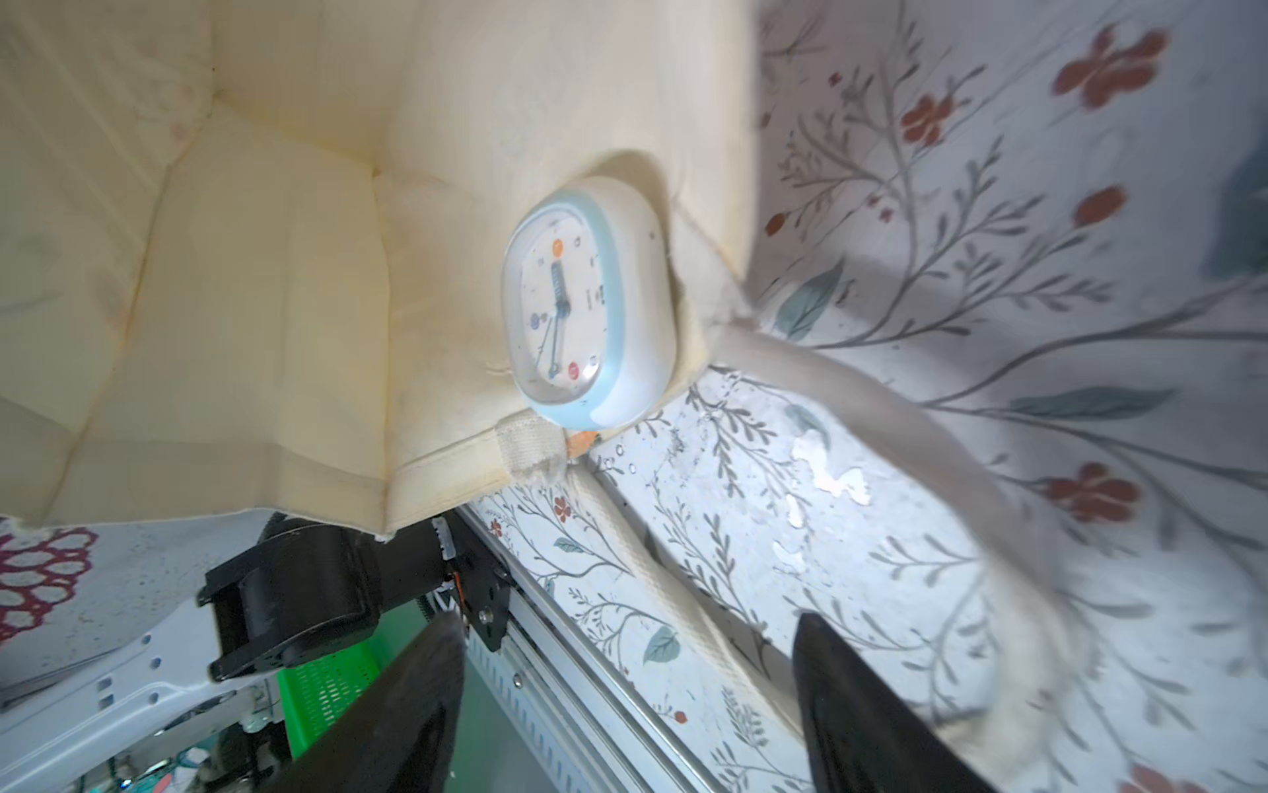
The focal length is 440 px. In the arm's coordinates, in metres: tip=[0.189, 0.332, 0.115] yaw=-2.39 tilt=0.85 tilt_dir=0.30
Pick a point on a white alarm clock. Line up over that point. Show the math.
White alarm clock: at (588, 312)
Where the gripper would land: (823, 511)
Offset right in the image ≈ -0.054 m
Offset up in the image ≈ 0.067 m
Image right, in the arm's axes = (cos(yaw), sin(yaw)) = (cos(-2.39), sin(-2.39)) = (-0.731, -0.683)
Image up, in the arm's axes = (-sin(yaw), cos(yaw)) = (0.683, -0.731)
Move = offset right × image right + offset up × image up = -0.054 × (-0.731, -0.683) + 0.067 × (0.683, -0.731) = (0.085, -0.012) m
Target = tip + move = (0.189, 0.332) + (0.085, -0.012) = (0.274, 0.320) m
Distance to move = √(0.085² + (-0.012)²) = 0.086 m
Lined up already (within 0.02 m)? 0.086 ≥ 0.02, so no
